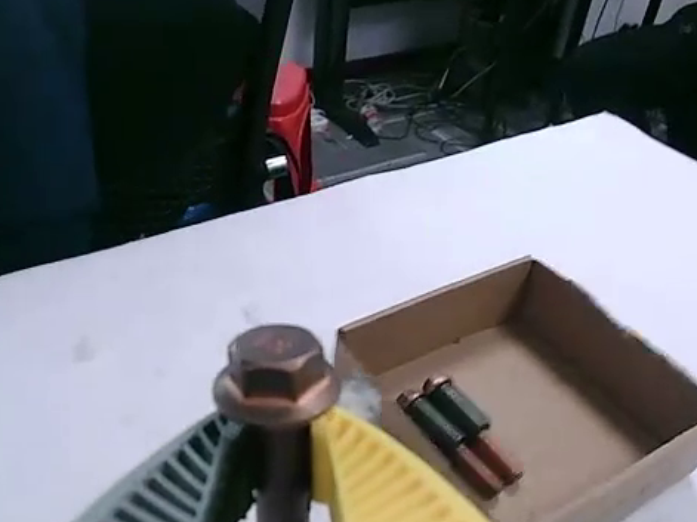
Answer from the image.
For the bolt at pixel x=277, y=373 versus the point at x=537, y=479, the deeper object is the point at x=537, y=479.
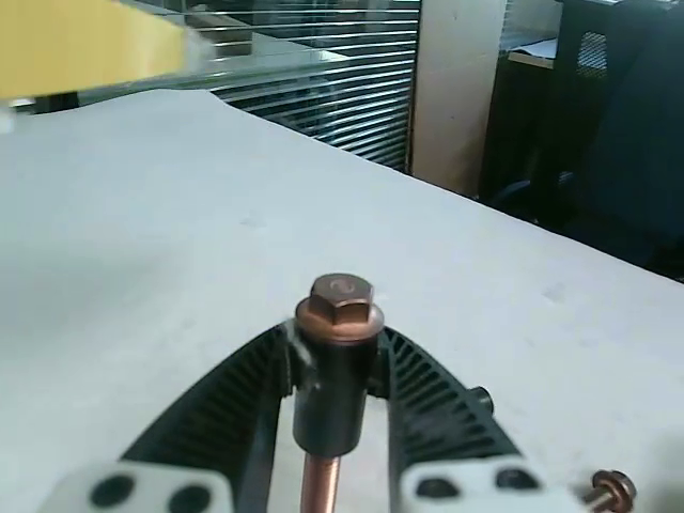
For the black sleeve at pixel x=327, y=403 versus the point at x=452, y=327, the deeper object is the point at x=452, y=327.
